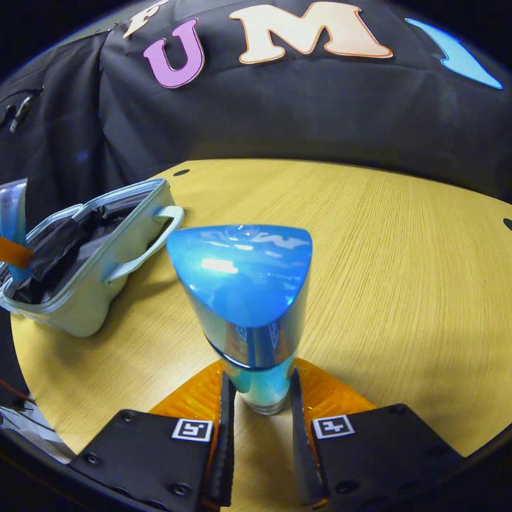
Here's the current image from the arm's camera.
Q1. Measured side to side, is the shiny blue cap larger than 2.1 in?
A1. No.

